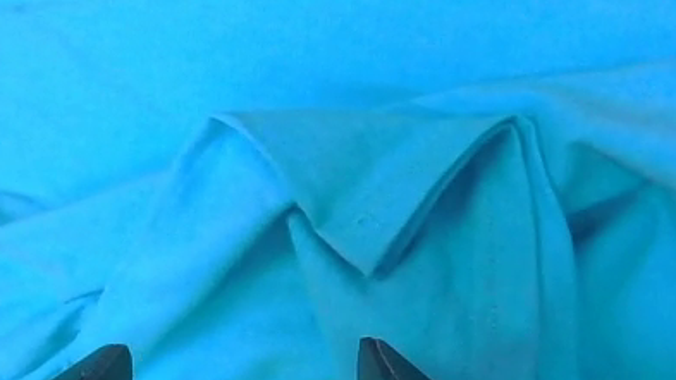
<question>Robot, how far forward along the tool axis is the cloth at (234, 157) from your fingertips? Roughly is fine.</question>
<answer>Something like 9 cm.</answer>
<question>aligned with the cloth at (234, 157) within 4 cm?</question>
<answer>yes</answer>
